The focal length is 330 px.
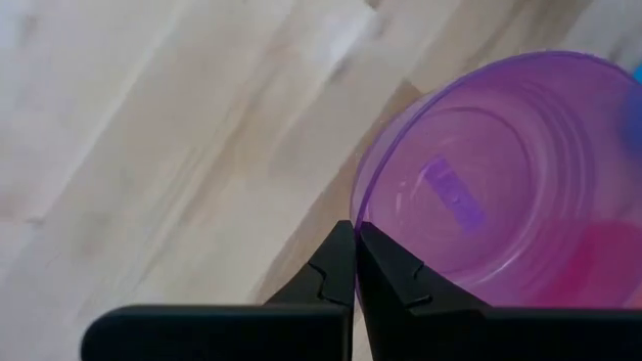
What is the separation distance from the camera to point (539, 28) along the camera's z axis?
24.9 cm

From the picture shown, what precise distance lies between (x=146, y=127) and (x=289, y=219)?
0.108 meters

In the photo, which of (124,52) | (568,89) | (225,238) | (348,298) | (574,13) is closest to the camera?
(348,298)

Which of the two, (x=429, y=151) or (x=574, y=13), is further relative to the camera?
(x=574, y=13)

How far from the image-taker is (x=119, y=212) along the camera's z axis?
0.206 m

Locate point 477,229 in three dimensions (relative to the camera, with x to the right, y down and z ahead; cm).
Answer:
(7.0, 2.2, 14.6)

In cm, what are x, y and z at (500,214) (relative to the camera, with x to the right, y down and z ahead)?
(8.0, 1.5, 14.5)

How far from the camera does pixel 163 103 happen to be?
0.200 meters

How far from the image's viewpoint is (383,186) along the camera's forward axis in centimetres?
13.3

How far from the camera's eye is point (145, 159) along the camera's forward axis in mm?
204

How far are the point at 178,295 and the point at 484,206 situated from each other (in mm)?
201

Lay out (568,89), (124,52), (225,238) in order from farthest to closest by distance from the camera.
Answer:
(225,238) → (124,52) → (568,89)

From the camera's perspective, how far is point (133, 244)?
0.213 meters

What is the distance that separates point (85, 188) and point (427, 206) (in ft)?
0.645

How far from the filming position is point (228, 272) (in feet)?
0.761

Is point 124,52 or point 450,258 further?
point 124,52

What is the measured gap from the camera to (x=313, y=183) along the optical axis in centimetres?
23.3

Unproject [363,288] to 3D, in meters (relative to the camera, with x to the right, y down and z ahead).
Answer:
(0.012, 0.029, 0.089)

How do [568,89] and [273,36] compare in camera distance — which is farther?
[273,36]

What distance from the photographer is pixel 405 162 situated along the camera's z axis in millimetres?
136

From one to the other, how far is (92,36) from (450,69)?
22.7cm

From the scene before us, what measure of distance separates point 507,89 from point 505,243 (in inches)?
2.70

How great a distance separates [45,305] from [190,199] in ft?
0.365
